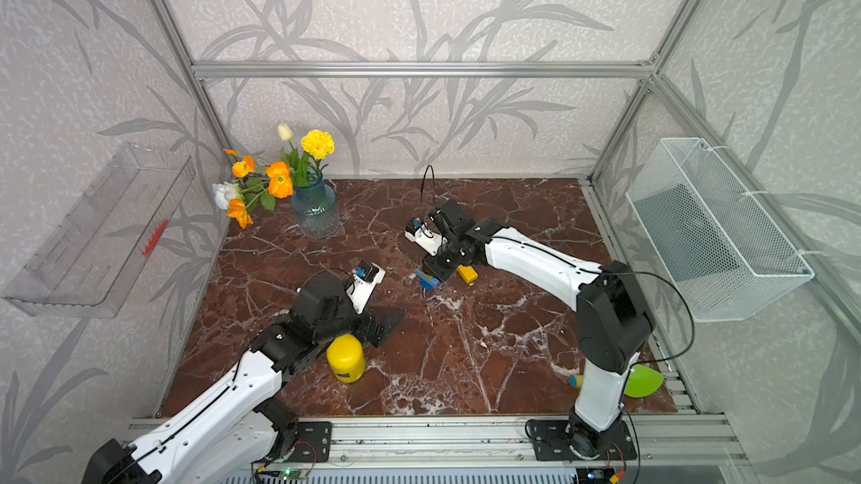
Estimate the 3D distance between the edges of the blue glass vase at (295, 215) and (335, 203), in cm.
11.1
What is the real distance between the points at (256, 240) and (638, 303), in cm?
93.8
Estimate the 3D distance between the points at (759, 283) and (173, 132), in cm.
122.9
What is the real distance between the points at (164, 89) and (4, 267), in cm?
51.4
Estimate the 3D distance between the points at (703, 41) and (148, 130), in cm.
126.9
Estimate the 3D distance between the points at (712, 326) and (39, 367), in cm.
126.9
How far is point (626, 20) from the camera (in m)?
0.89
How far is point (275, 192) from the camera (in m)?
0.73
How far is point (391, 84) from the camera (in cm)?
102.4
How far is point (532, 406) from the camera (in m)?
0.80
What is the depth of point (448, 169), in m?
1.26
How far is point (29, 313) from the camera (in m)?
0.56
